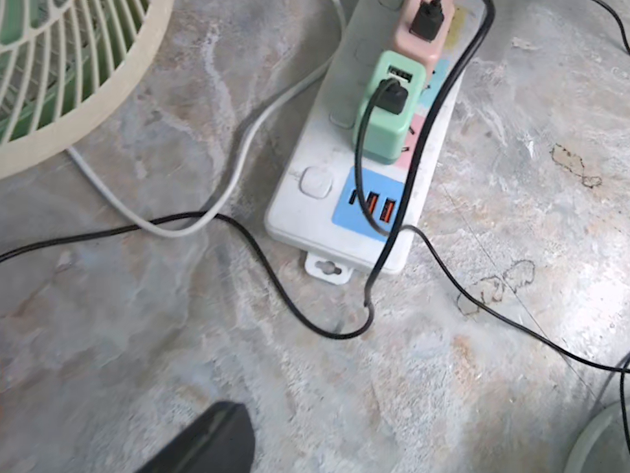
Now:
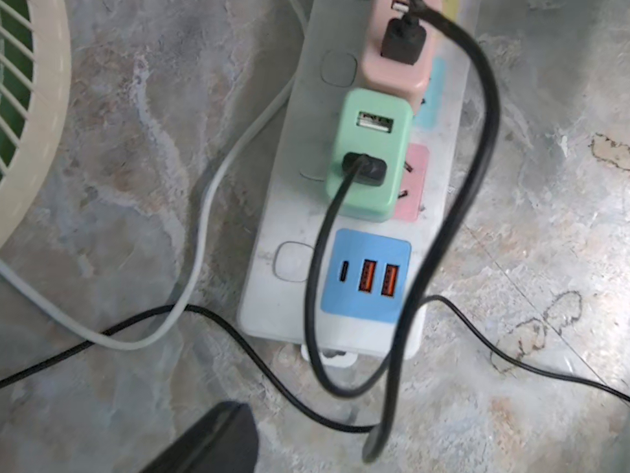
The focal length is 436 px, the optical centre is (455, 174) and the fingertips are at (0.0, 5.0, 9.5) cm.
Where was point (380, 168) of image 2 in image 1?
[403, 95]
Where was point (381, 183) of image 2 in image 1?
[400, 111]
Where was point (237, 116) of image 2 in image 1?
[280, 82]
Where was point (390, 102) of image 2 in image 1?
[412, 63]
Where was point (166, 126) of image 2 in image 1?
[225, 78]
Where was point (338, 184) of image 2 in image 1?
[369, 109]
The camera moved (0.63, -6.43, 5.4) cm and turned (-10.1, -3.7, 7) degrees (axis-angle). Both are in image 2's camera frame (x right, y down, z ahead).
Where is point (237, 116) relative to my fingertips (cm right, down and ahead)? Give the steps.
In image 1: (280, 82)
Lens distortion: small
Corrected for the turn = (280, 82) rotated by (10.1, 3.7, -7) degrees = (289, 23)
Disparity in y = 23 - 116 = -93 px
Pixels from centre = 23 - 174 = -151 px
Depth = (focal length * move down - pixels from centre * move ahead) / disparity = (436 * (-6.43) - (-151) * 5.4) / (-93) = (-2803.48 - (-815.4)) / (-93) = -1988.08 / (-93) = 21.4 cm
Right of the camera: about -10.6 cm
Down from the camera: about -2.6 cm
From the fingertips = (right, down, depth) - fingertips = (-10.6, -2.6, 21.4) - (0.0, 5.0, 9.5) = (-10.6, -7.6, 11.9) cm
Would closing now pinch that exact spot? no
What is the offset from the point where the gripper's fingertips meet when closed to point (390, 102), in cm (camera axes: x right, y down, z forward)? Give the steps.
In image 1: (412, 63)
Lens distortion: small
Corrected for the turn = (412, 63) rotated by (10.1, 3.7, -7) degrees = (420, -18)
Disparity in y = -18 - 102 = -120 px
Pixels from centre = -18 - 174 = -192 px
Depth = (focal length * move down - pixels from centre * move ahead) / disparity = (436 * (-6.43) - (-192) * 5.4) / (-120) = (-2803.48 - (-1036.8)) / (-120) = -1766.68 / (-120) = 14.7 cm
Right of the camera = (x - centre x) * depth / focal length = (390 - 455) * 14.7 / 436 = -2.2 cm
Down from the camera = (y - centre y) * depth / focal length = (102 - 174) * 14.7 / 436 = -2.4 cm
From the fingertips = (right, down, depth) - fingertips = (-2.2, -2.4, 14.7) - (0.0, 5.0, 9.5) = (-2.2, -7.4, 5.2) cm
Would closing now pinch that exact spot? no
